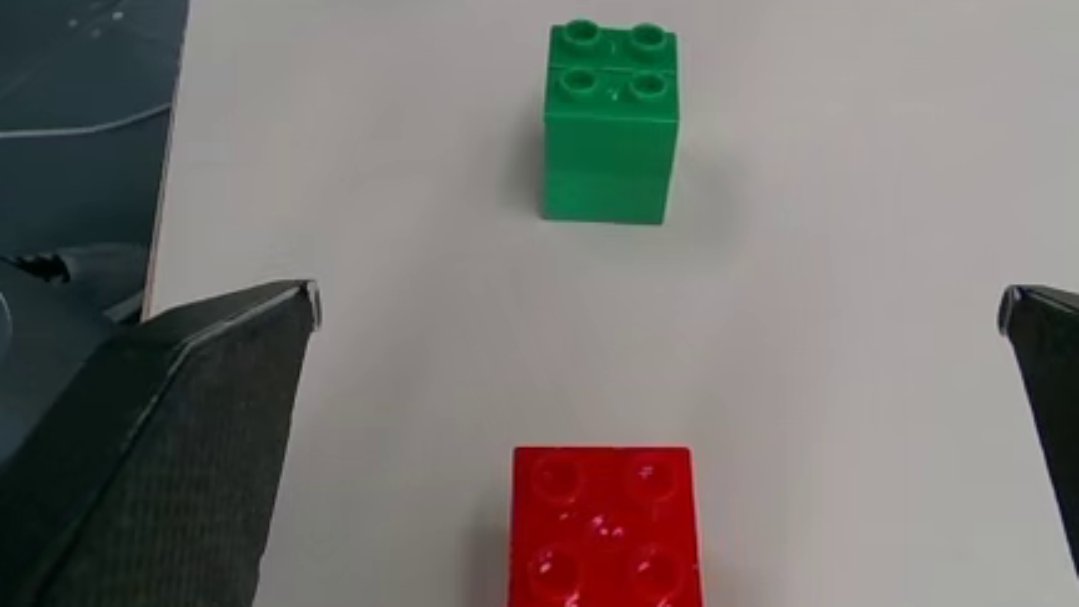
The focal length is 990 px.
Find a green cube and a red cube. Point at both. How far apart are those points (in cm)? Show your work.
Green cube: pixel (610, 116), depth ≈ 21.8 cm
Red cube: pixel (608, 560), depth ≈ 15.3 cm
Difference across the image ≈ 7.7 cm
Depth difference = 21.8 - 15.3 = 6.5 cm
Total distance = √(difference across the image² + depth difference²) = √(7.7² + 6.5²) = 10.1 cm
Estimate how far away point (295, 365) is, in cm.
9.6
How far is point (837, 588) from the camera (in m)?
0.189
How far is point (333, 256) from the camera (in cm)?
23.9
